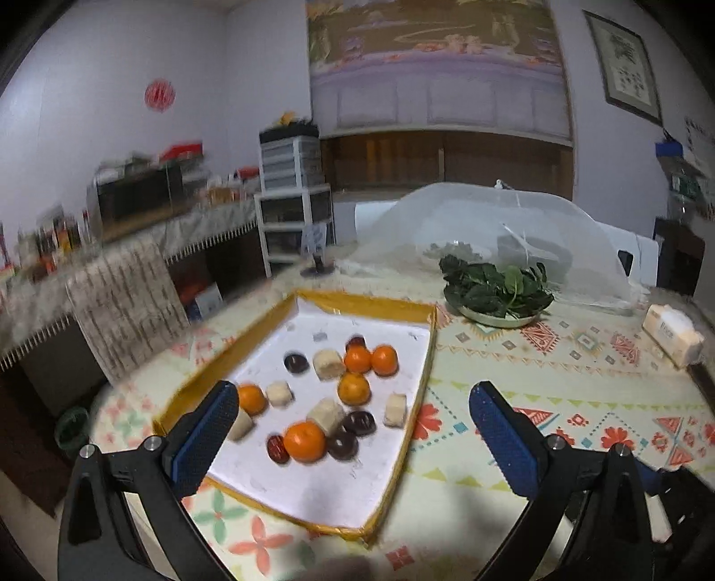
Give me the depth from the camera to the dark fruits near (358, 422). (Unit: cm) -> Approx. 22.9 cm
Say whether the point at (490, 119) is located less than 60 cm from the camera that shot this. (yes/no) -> No
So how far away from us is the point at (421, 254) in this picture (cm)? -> Approx. 61.6 cm
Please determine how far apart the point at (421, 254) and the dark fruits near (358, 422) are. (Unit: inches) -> Approx. 18.5 in
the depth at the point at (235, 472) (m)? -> Approx. 0.197 m
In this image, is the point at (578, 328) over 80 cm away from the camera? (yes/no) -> No
